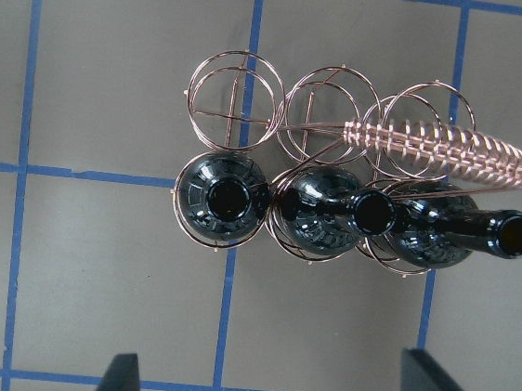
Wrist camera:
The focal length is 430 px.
Quick one: fingertip distance to the bottle @ (324, 208), in centimetres? No need to be exact. Just the number. -> 16
